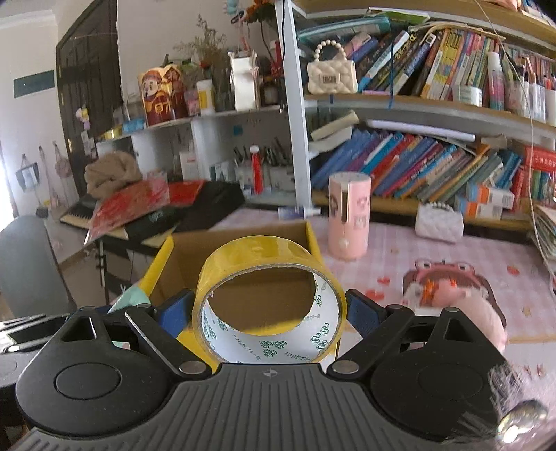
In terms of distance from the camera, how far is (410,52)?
466 millimetres

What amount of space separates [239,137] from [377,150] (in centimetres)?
60.7

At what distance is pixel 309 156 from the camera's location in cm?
69.3

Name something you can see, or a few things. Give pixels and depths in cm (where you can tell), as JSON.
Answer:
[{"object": "pink checked tablecloth", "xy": [487, 257], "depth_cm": 43.7}, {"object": "grey chair", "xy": [28, 267]}, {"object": "pink cylinder", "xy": [349, 215], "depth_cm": 46.5}, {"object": "pink plush toy", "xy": [462, 298]}]

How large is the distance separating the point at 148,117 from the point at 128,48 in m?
0.727

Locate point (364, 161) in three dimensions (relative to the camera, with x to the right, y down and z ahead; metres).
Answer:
(0.264, -0.192, 0.671)

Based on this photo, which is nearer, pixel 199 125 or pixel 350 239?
pixel 350 239

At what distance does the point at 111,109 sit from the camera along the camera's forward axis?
1348mm

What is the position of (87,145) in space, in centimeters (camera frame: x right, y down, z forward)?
(-146.7, -68.5, 164.4)

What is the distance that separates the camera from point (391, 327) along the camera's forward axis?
7.4cm

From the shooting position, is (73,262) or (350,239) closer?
(350,239)

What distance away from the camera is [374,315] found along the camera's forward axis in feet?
0.319

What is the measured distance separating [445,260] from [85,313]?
58.6 cm

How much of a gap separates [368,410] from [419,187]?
2.406 ft

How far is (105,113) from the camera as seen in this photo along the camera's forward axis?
1.388m

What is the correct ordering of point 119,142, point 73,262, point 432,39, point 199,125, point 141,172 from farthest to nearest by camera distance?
point 73,262
point 119,142
point 141,172
point 199,125
point 432,39

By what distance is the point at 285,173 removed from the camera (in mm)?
877

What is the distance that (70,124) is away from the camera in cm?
165.6
